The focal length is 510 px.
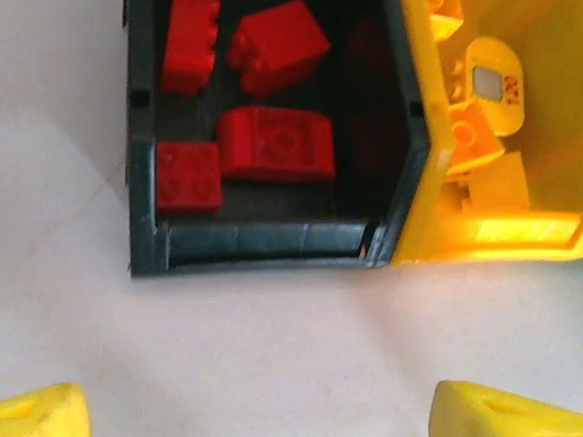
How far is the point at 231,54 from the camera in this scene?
272mm

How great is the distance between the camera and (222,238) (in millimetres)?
215

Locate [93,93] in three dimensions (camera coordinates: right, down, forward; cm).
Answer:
(-10.2, -6.4, 25.5)

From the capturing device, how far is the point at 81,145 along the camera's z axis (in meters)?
0.246

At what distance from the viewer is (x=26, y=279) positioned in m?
0.221

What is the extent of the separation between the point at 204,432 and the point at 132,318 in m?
0.061

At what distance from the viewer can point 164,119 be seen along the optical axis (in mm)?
261

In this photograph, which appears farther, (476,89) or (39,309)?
(476,89)

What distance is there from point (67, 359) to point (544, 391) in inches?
9.86

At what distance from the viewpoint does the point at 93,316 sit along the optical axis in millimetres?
226

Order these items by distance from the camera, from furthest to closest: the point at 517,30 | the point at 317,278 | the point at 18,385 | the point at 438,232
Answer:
1. the point at 517,30
2. the point at 317,278
3. the point at 438,232
4. the point at 18,385

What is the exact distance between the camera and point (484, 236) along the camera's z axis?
25.9cm

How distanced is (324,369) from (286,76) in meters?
0.153

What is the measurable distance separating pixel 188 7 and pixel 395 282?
0.177 m

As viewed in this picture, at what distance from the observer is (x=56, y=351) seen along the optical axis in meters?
0.217

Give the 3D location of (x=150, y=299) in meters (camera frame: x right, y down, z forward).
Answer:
(-0.066, 0.038, 0.236)

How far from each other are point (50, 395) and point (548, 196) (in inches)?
11.40

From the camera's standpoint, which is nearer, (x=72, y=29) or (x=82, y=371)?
(x=82, y=371)

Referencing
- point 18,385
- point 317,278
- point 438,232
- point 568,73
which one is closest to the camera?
point 18,385

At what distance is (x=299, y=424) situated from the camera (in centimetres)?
24.3

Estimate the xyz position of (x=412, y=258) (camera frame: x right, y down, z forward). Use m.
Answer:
(0.057, 0.019, 0.246)

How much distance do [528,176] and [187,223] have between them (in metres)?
0.212

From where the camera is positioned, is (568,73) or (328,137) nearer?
(328,137)
